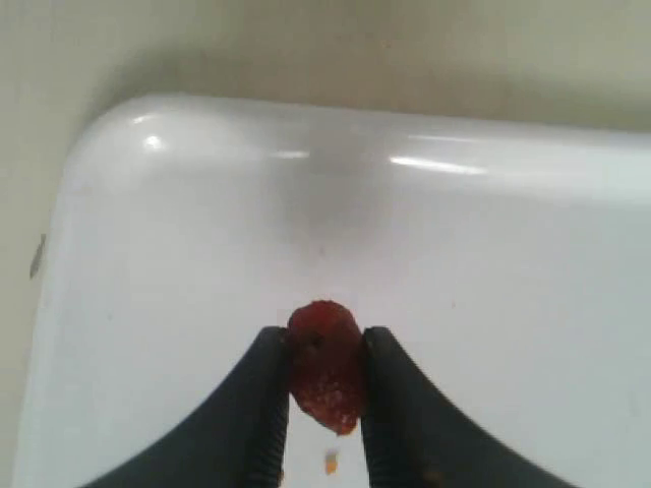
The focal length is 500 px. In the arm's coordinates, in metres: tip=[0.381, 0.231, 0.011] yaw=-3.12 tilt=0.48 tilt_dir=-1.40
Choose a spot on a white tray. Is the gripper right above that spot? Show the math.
White tray: at (486, 239)
Where the gripper would land: (321, 357)
Gap right in the picture ~ 0.048 m
Gap up in the picture ~ 0.031 m
Picture right, in the arm's axes = (cos(yaw), sin(yaw)) = (cos(-3.12), sin(-3.12)) = (-1.000, -0.022)
Picture up, in the arm's axes = (-sin(yaw), cos(yaw)) = (0.022, -1.000)
Move = gap right * picture right + gap up * picture up = 0.048 * (-1.000, -0.022) + 0.031 * (0.022, -1.000) = (-0.047, -0.032) m
New position = tip + move = (0.381, 0.231) + (-0.047, -0.032) = (0.334, 0.199) m
Distance to move = sqrt((-0.047)**2 + (-0.032)**2) = 0.057 m
Lined up (within 0.02 m)? 0.057 >= 0.02, so no
